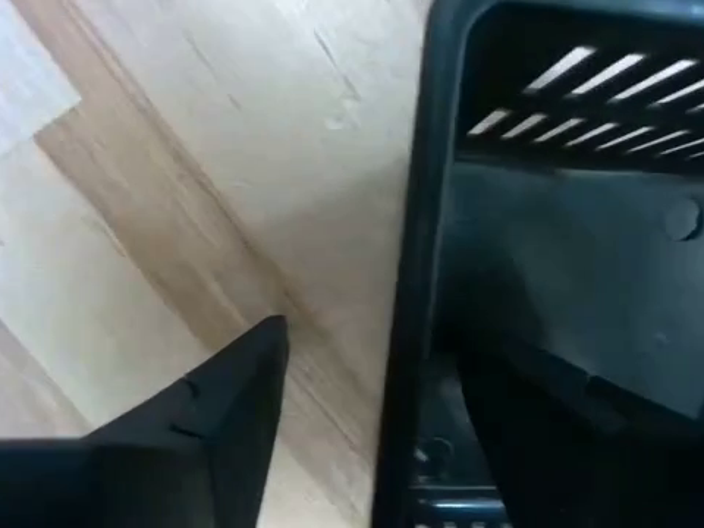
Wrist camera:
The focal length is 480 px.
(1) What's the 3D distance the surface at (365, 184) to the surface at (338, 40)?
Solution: 3.0 cm.
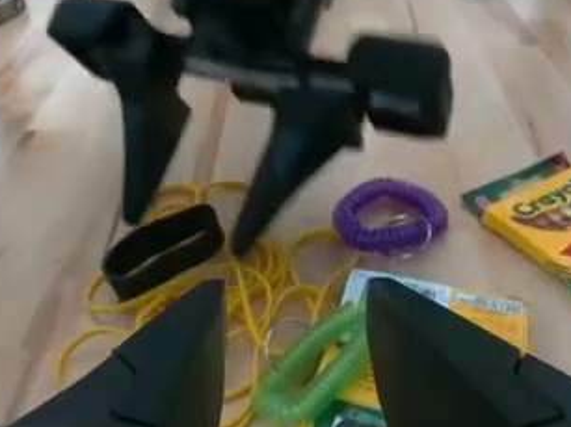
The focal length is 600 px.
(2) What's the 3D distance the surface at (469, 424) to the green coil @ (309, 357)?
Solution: 15.6 cm.
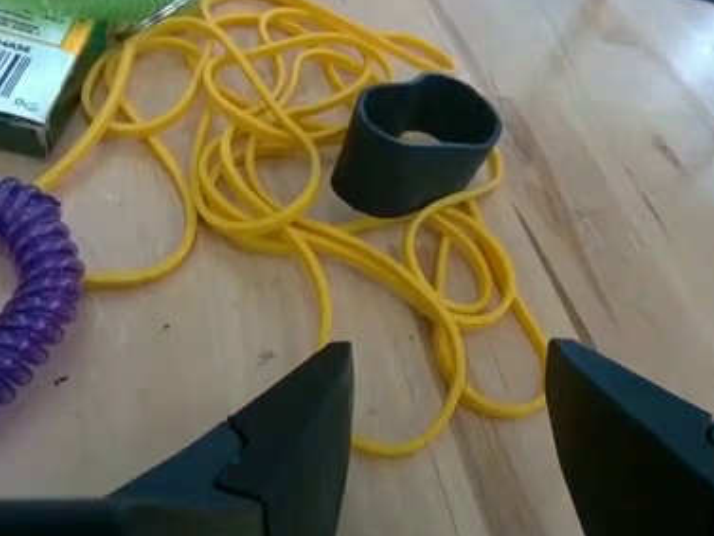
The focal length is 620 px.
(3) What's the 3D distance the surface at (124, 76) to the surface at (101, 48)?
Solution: 1.1 cm.
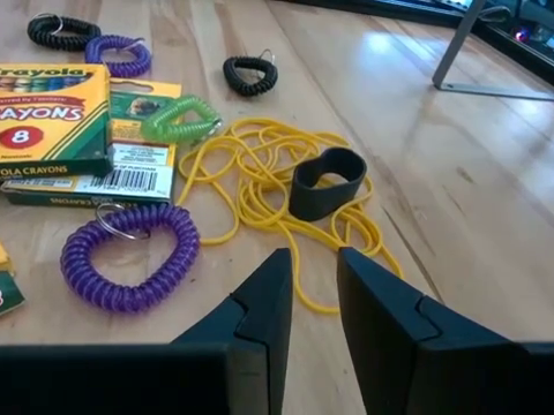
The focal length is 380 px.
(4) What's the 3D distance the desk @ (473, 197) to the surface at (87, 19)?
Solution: 35.4 cm.
